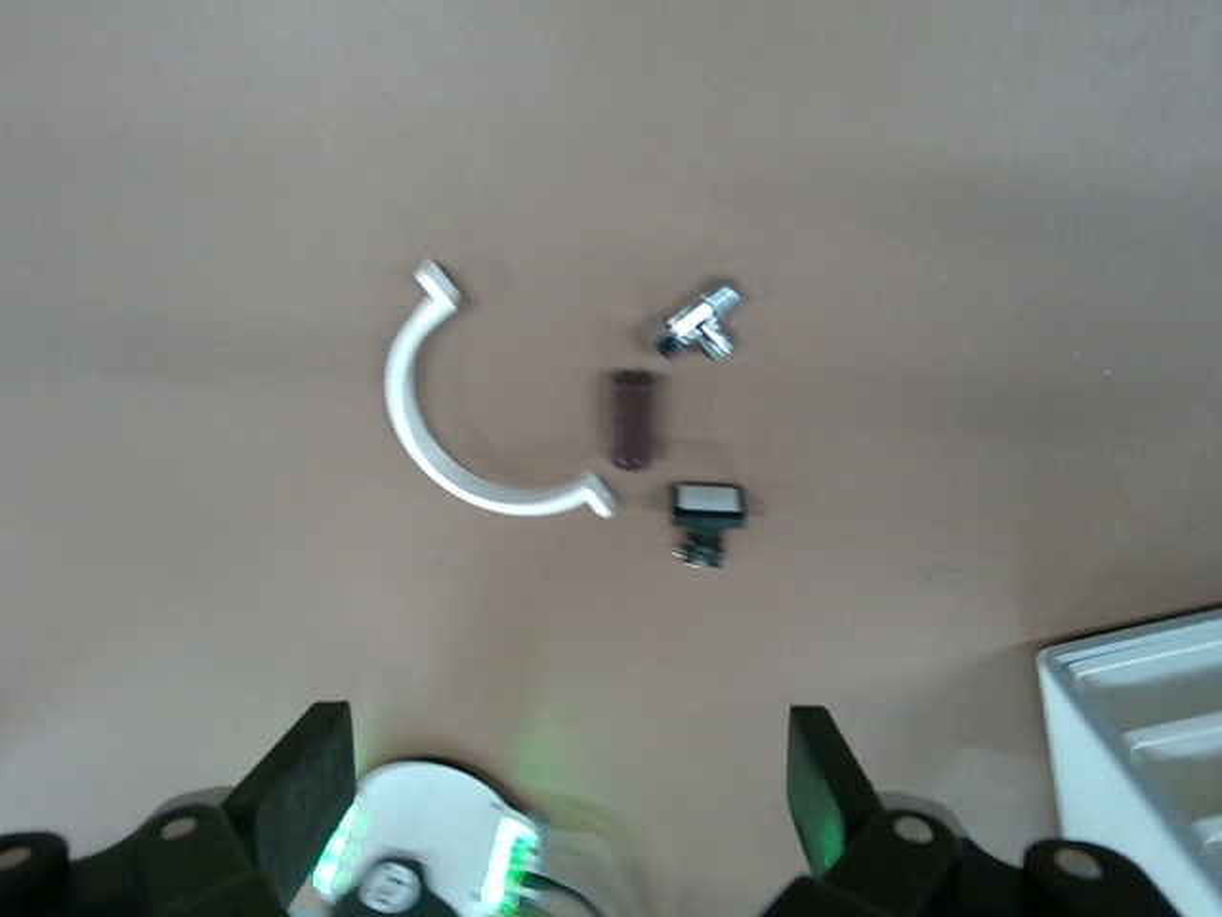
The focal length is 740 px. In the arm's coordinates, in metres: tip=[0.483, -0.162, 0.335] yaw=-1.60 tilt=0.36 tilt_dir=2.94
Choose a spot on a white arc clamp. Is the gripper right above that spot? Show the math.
White arc clamp: at (587, 491)
Going straight down, the gripper lands at: (633, 336)
Error right in the picture ≈ -0.032 m
Error up in the picture ≈ -0.107 m
Picture right, in the arm's axes = (cos(yaw), sin(yaw)) = (cos(-1.60), sin(-1.60)) = (-0.029, -1.000)
Picture up, in the arm's axes = (-sin(yaw), cos(yaw)) = (1.000, -0.029)
Move = error right × picture right + error up × picture up = -0.032 × (-0.029, -1.000) + (-0.107) × (1.000, -0.029) = (-0.106, 0.035) m
Target = tip + move = (0.483, -0.162) + (-0.106, 0.035) = (0.377, -0.127) m
Distance to move = √((-0.106)² + 0.035²) = 0.112 m
Lined up (within 0.02 m)? 0.112 ≥ 0.02, so no
